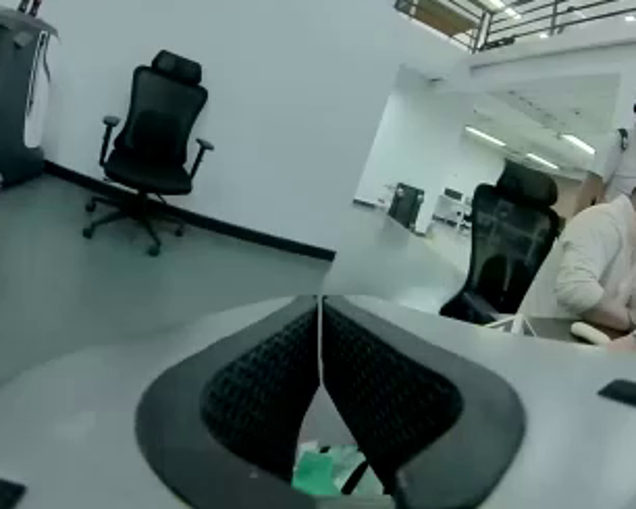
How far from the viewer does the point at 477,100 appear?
5106mm

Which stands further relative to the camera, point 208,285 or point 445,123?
point 445,123

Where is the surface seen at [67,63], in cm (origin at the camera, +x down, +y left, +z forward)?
(-118.0, 177.6, 153.8)

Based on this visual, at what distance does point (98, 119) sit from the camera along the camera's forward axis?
1796 millimetres

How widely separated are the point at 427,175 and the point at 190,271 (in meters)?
5.064

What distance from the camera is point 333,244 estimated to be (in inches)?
104.68

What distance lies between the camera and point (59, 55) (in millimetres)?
1489

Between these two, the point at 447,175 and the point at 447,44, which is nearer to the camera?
the point at 447,44

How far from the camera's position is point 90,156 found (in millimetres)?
1910

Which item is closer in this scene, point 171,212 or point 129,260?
point 129,260

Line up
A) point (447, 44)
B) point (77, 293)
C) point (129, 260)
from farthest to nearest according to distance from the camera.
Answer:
point (447, 44) → point (129, 260) → point (77, 293)

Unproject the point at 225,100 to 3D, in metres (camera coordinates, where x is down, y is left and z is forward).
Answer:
(-1.047, 0.663, 1.962)

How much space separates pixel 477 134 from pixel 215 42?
6.374 meters

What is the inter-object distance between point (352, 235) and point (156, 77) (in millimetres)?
2660

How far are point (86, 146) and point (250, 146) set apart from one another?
1.226m

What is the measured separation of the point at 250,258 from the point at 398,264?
5.548 feet

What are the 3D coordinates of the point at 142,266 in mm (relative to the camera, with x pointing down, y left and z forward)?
(110, 935, 1617)

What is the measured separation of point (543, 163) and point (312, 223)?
21.520 feet

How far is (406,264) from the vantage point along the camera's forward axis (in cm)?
340.3

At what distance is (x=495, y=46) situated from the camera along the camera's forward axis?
11.527 feet

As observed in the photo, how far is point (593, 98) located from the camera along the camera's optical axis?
127.66 inches

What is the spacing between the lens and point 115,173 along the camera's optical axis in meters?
1.469

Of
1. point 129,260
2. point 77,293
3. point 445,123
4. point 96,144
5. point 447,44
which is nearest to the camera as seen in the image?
point 77,293
